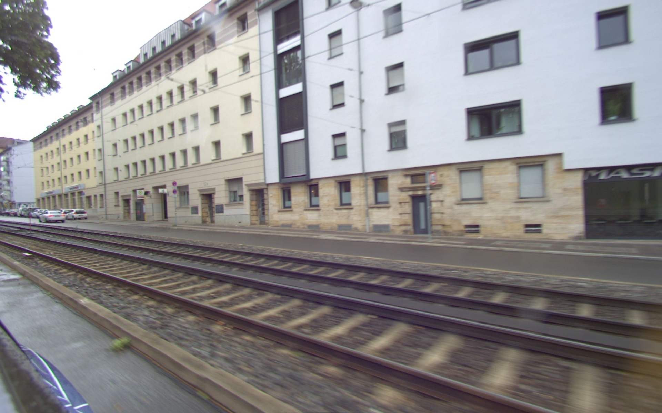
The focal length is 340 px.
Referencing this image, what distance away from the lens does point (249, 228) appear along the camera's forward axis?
26.5m

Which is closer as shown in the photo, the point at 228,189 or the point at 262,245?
the point at 262,245

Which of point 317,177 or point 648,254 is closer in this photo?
point 648,254

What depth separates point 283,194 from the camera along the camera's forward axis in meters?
24.9

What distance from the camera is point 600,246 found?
12.8 metres

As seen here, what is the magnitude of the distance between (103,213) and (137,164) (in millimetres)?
11198

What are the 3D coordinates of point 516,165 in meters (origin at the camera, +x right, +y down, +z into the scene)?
(8.78, -1.80, 15.84)

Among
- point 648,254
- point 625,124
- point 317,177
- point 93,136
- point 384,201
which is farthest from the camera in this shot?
point 93,136

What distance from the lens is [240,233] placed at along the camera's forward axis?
23.2m

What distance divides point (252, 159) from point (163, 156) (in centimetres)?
1380

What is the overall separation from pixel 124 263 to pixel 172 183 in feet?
81.4

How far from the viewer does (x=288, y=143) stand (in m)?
23.7

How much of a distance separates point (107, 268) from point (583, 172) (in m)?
18.3

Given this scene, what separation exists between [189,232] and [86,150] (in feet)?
141

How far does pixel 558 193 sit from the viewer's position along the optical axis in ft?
49.5

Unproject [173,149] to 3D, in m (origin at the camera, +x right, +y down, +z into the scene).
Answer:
(-14.79, -5.28, 33.37)

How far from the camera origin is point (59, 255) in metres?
13.5

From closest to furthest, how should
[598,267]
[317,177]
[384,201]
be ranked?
[598,267] < [384,201] < [317,177]

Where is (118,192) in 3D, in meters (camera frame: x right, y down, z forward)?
(-24.96, -1.52, 41.43)

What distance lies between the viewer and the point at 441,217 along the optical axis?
17.4 metres

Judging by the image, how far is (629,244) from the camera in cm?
1323

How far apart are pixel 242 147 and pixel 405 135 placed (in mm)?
13642

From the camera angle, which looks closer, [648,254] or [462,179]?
[648,254]
